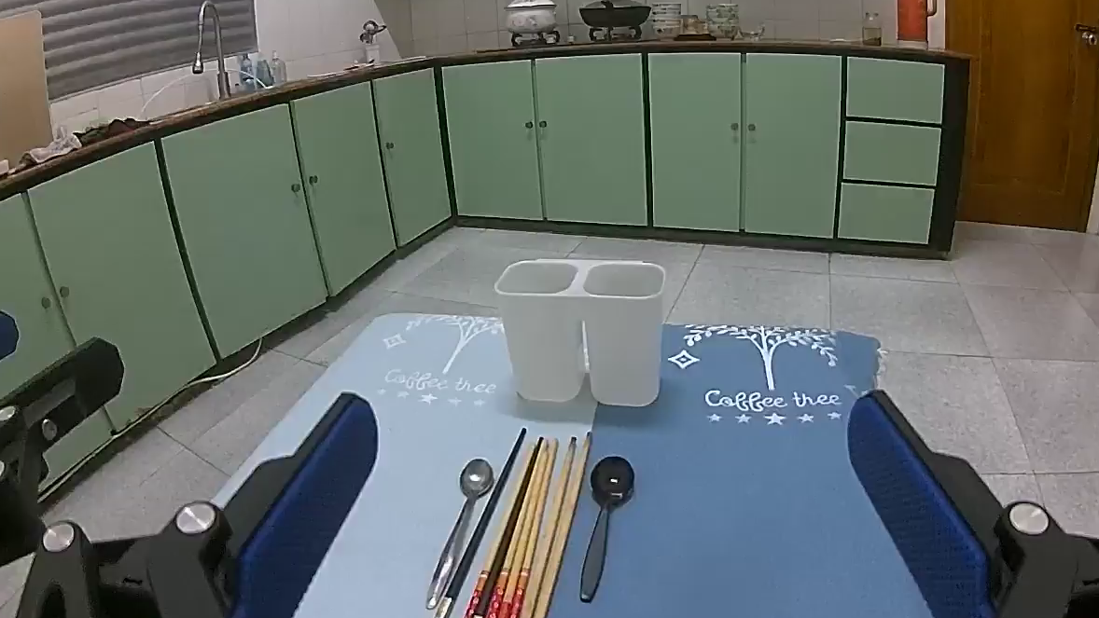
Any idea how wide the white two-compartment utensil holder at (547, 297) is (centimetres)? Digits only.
14.1
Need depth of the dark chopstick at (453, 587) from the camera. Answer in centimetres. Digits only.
33.2
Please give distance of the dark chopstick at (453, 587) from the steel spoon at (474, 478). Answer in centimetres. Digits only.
11.1
